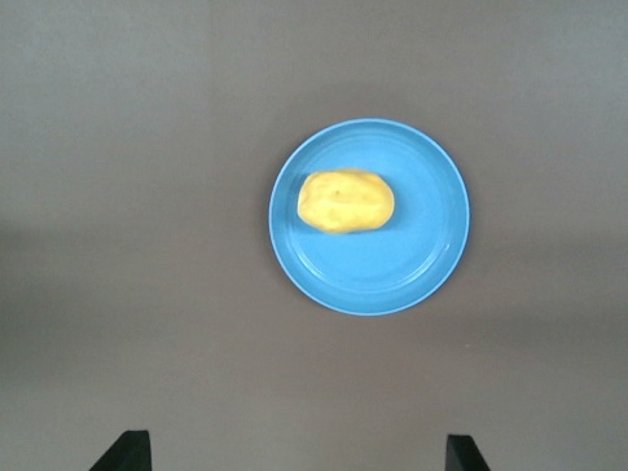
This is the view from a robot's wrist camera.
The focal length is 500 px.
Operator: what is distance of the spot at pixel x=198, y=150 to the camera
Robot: roughly 52.0 centimeters
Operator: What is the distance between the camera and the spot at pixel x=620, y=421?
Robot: roughly 55.0 centimeters
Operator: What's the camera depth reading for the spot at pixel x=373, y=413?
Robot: roughly 57.0 centimeters
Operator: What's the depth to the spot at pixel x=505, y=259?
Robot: roughly 52.0 centimeters
